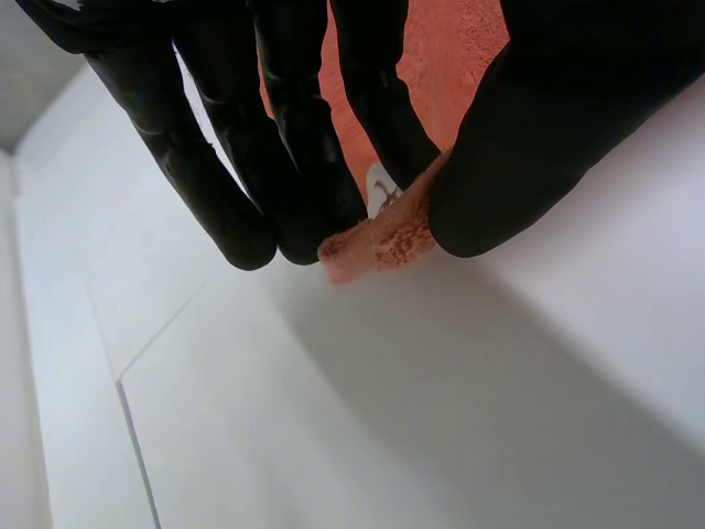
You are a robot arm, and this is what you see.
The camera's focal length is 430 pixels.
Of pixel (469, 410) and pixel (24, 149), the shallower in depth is pixel (469, 410).
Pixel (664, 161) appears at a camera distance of 17.5 centimeters.
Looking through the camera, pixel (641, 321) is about 16.4 centimeters away.
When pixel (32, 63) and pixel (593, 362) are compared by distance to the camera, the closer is pixel (593, 362).
